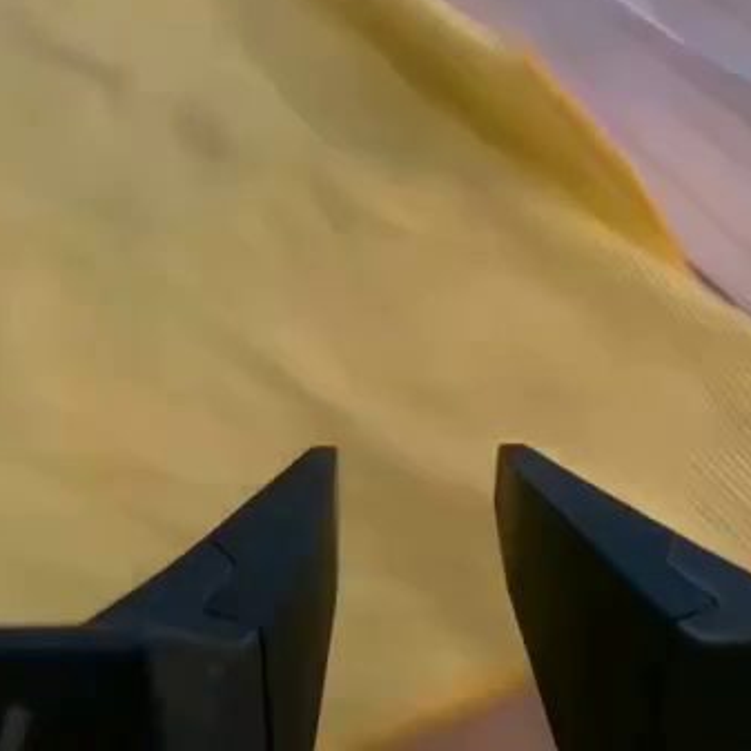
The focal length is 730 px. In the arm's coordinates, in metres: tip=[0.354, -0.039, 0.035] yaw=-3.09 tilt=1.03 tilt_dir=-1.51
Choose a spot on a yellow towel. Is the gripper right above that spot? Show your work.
Yellow towel: at (90, 239)
Where the gripper would land: (411, 585)
Error right in the picture ≈ -0.086 m
Error up in the picture ≈ 0.098 m
Picture right, in the arm's axes = (cos(yaw), sin(yaw)) = (cos(-3.09), sin(-3.09)) = (-0.999, -0.052)
Picture up, in the arm's axes = (-sin(yaw), cos(yaw)) = (0.052, -0.999)
Move = error right · picture right + error up · picture up = -0.086 · (-0.999, -0.052) + 0.098 · (0.052, -0.999) = (0.091, -0.093) m
New position = tip + move = (0.354, -0.039) + (0.091, -0.093) = (0.445, -0.132) m
Length of the move = √(0.091² + (-0.093)²) = 0.130 m
Lined up (within 0.02 m)? 0.130 ≥ 0.02, so no
